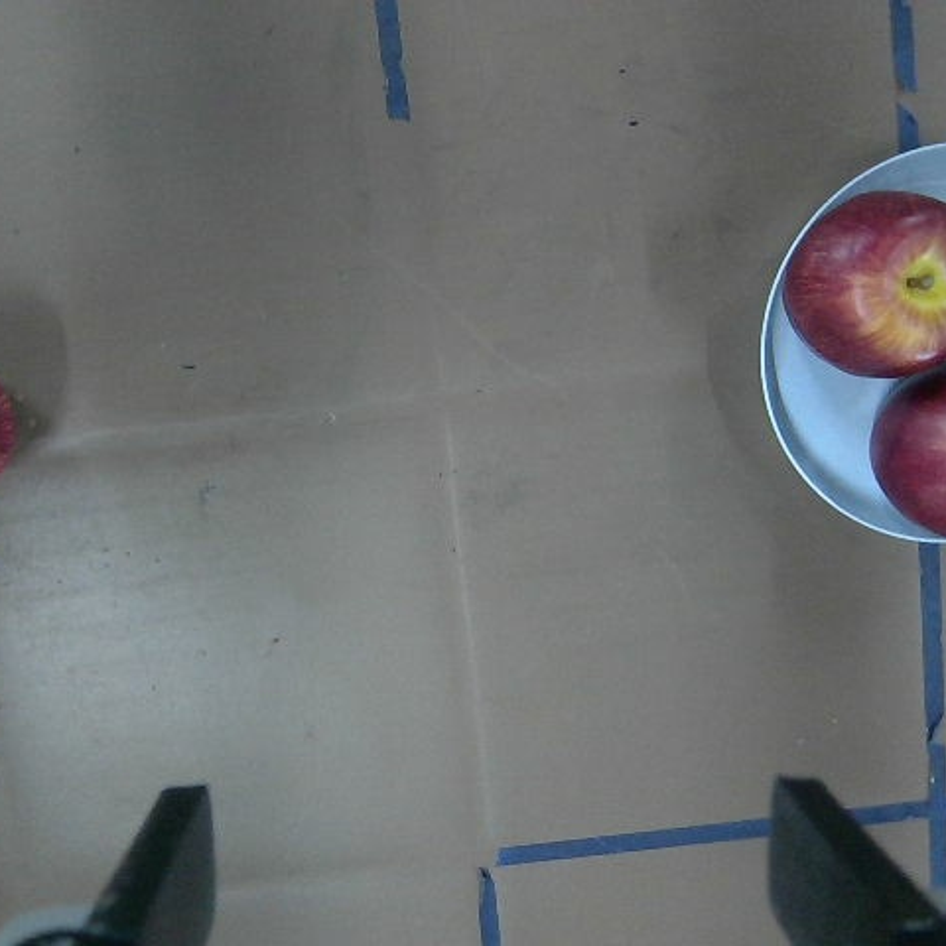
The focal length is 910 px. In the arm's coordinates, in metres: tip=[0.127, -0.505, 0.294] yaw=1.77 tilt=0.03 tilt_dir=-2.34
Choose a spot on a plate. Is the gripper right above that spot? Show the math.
Plate: at (822, 408)
Going straight down, the gripper lands at: (453, 548)
Gap right in the image ≈ 0.178 m
Gap up in the image ≈ 0.067 m
Image right, in the arm's axes = (cos(yaw), sin(yaw)) = (cos(1.77), sin(1.77)) = (-0.198, 0.980)
Image up, in the arm's axes = (-sin(yaw), cos(yaw)) = (-0.980, -0.198)
Move = gap right * image right + gap up * image up = 0.178 * (-0.198, 0.980) + 0.067 * (-0.980, -0.198) = (-0.101, 0.161) m
Goal = tip + move = (0.127, -0.505) + (-0.101, 0.161) = (0.026, -0.344) m
Length of the move = sqrt((-0.101)^2 + 0.161^2) = 0.190 m
Lined up (within 0.02 m)? 0.190 >= 0.02, so no
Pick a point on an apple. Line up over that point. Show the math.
Apple: at (889, 276)
Going straight down, the gripper lands at: (453, 548)
Gap right in the image ≈ 0.175 m
Gap up in the image ≈ 0.120 m
Image right, in the arm's axes = (cos(yaw), sin(yaw)) = (cos(1.77), sin(1.77)) = (-0.198, 0.980)
Image up, in the arm's axes = (-sin(yaw), cos(yaw)) = (-0.980, -0.198)
Move = gap right * image right + gap up * image up = 0.175 * (-0.198, 0.980) + 0.120 * (-0.980, -0.198) = (-0.152, 0.148) m
Goal = tip + move = (0.127, -0.505) + (-0.152, 0.148) = (-0.025, -0.357) m
Length of the move = sqrt((-0.152)^2 + 0.148^2) = 0.212 m
Lined up before the move (within 0.02 m)? 0.212 >= 0.02, so no
